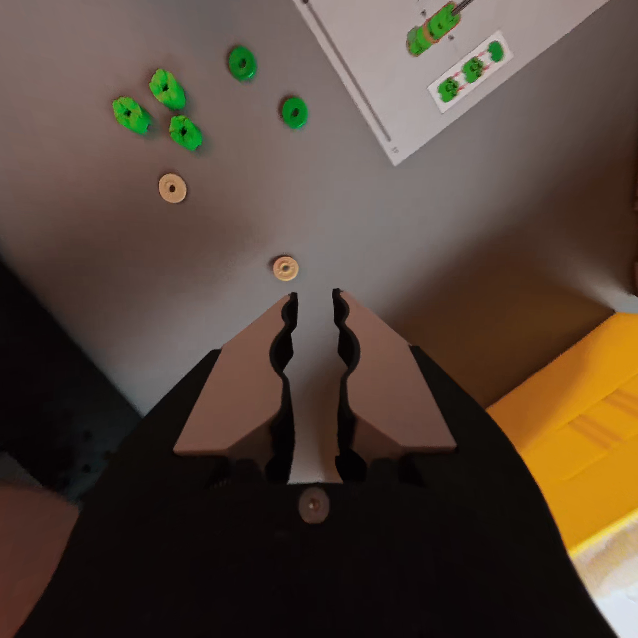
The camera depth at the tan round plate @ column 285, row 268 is 19.1 centimeters.
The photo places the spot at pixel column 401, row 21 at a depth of 15.7 centimeters.
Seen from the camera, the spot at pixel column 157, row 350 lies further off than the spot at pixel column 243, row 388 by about 12.8 centimeters.
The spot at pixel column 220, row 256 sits 19.1 centimeters from the camera.
